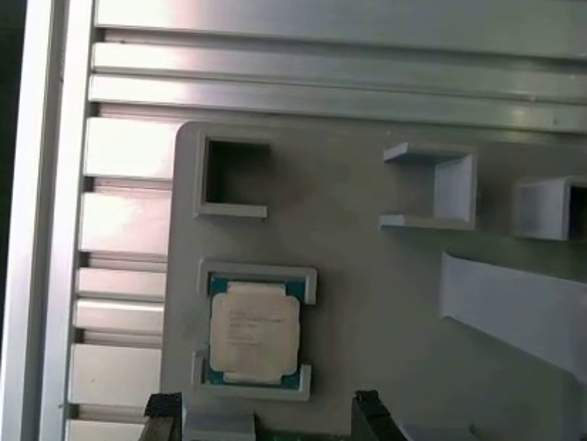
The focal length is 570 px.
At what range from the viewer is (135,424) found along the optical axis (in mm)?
291

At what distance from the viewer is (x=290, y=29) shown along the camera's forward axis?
29.8 cm

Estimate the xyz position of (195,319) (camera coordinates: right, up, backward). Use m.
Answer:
(-0.050, -0.050, -0.288)

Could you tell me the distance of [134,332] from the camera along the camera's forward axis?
0.292 m

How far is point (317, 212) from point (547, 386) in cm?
15.0

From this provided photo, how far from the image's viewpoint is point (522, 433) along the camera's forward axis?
1.012 feet

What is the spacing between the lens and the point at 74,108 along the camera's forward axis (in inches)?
11.27

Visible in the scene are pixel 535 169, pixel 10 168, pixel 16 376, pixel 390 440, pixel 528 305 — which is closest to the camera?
pixel 390 440

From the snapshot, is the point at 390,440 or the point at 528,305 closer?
the point at 390,440

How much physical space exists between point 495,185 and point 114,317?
0.211 metres

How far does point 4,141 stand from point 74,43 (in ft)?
3.042

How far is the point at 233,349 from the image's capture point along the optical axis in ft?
0.904

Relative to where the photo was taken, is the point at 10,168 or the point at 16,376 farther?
the point at 10,168

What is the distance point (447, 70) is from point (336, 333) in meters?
0.151

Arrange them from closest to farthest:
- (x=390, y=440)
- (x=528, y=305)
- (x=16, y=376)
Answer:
(x=390, y=440), (x=528, y=305), (x=16, y=376)

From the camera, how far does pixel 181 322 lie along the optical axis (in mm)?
287

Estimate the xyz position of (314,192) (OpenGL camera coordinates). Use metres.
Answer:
(0.011, 0.014, -0.294)

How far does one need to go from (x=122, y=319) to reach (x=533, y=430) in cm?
22.1

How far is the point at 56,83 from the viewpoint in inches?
11.35

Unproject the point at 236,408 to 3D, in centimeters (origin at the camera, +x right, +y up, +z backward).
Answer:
(-2.9, -9.6, -29.0)

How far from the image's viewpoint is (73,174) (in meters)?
0.287

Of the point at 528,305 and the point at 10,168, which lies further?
the point at 10,168

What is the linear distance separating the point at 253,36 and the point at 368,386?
0.630 feet
